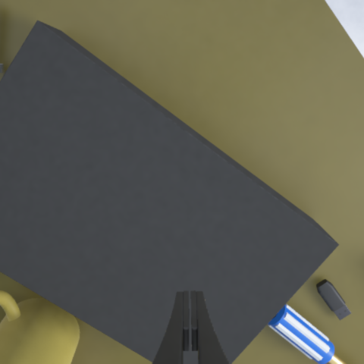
Looking through the camera, the mug near [19, 332] is about 11 in away.
Looking through the camera, the plug near [333, 298] is about 13 in away.
Looking through the camera, the screwdriver near [304, 336] is about 13 in away.
Looking through the camera, the box near [121, 206] is about 10 in away.
Looking through the camera, point [242, 195] is about 10 in away.
Looking through the camera, point [110, 91] is about 9 in away.
